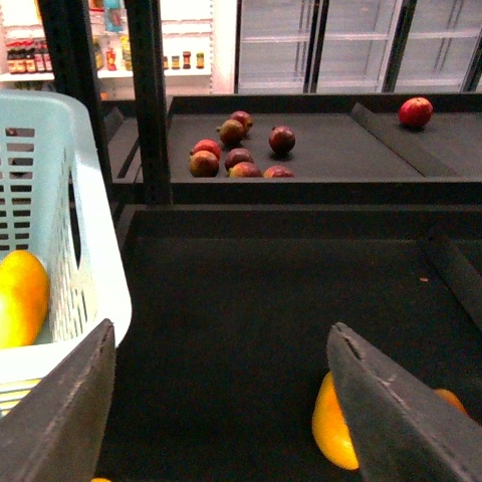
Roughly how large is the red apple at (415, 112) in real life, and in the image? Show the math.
Physical size ~ 9.3 cm
Edges: (415, 97), (415, 128)
Apparent size = 128 - 97 = 31 px
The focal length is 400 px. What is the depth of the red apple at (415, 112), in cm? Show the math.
Depth = focal length * physical size / apparent size = 400 * 9.3 / 31 = 120.0 cm
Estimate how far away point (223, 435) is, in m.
0.49
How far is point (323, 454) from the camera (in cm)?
45.8
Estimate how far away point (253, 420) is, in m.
0.50
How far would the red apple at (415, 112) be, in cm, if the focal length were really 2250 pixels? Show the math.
Depth = focal length * physical size / apparent size = 2250 * 9.3 / 31 = 675.0 cm
